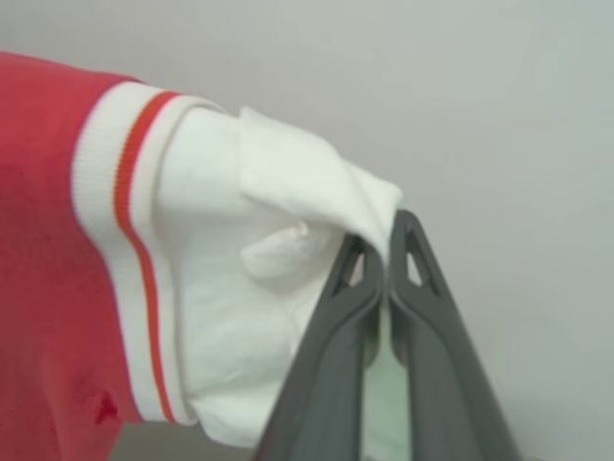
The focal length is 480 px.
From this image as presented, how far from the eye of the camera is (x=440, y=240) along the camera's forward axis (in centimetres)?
45.5

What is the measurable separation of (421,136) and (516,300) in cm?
22.4

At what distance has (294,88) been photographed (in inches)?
15.27

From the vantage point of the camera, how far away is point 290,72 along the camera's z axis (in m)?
0.379

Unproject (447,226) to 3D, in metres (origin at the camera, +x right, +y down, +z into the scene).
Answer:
(0.135, -0.004, 0.445)

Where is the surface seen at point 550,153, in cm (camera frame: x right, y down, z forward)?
(20.9, -6.6, 37.8)

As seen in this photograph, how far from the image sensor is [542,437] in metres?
0.628

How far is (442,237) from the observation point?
0.454m

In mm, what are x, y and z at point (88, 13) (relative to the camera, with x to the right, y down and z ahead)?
(-170, -171, 385)

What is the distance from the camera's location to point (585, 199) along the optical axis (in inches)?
15.69

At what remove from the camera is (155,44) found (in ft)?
1.274

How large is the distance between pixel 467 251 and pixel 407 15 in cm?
23.5

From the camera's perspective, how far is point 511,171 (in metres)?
0.396

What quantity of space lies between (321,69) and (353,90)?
0.030 metres

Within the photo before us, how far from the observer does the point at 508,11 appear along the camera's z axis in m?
0.320
